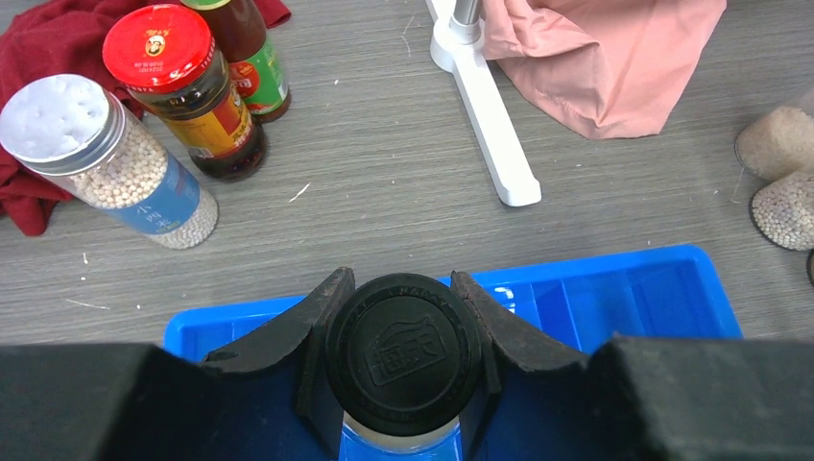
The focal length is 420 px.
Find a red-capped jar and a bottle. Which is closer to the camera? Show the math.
Red-capped jar: at (162, 57), depth: about 25.1 cm
Bottle: at (264, 71), depth: about 34.0 cm
Comparison: 25.1 < 34.0
Answer: red-capped jar
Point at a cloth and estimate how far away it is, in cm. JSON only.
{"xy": [597, 58], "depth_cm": 34.2}
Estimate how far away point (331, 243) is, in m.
0.355
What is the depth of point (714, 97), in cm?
41.3
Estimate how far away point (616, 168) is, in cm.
38.4
